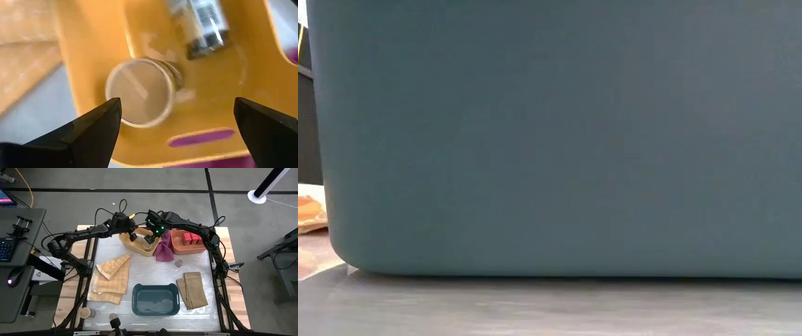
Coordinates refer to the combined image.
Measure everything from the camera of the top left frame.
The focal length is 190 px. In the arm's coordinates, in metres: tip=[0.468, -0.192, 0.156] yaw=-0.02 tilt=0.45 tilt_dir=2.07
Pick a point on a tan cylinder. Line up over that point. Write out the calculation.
Tan cylinder: at (141, 99)
Going straight down, the gripper lands at: (194, 89)
Offset right in the image ≈ -0.036 m
Offset up in the image ≈ -0.003 m
Image right, in the arm's axes = (cos(yaw), sin(yaw)) = (cos(-0.02), sin(-0.02)) = (1.000, -0.020)
Image up, in the arm's axes = (-sin(yaw), cos(yaw)) = (0.020, 1.000)
Move = offset right · image right + offset up · image up = -0.036 · (1.000, -0.020) + (-0.003) · (0.020, 1.000) = (-0.036, -0.002) m
New position = tip + move = (0.468, -0.192) + (-0.036, -0.002) = (0.432, -0.194) m
Distance to move = √((-0.036)² + (-0.002)²) = 0.036 m
Lined up before moving (within 0.02 m)? 0.036 ≥ 0.02, so no
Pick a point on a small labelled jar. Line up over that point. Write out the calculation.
Small labelled jar: at (197, 7)
Going straight down, the gripper lands at: (194, 89)
Offset right in the image ≈ 0.007 m
Offset up in the image ≈ 0.086 m
Image right, in the arm's axes = (cos(yaw), sin(yaw)) = (cos(-0.02), sin(-0.02)) = (1.000, -0.020)
Image up, in the arm's axes = (-sin(yaw), cos(yaw)) = (0.020, 1.000)
Move = offset right · image right + offset up · image up = 0.007 · (1.000, -0.020) + 0.086 · (0.020, 1.000) = (0.009, 0.086) m
New position = tip + move = (0.468, -0.192) + (0.009, 0.086) = (0.477, -0.106) m
Distance to move = √(0.009² + 0.086²) = 0.086 m
Lined up before moving (within 0.02 m)? 0.086 ≥ 0.02, so no
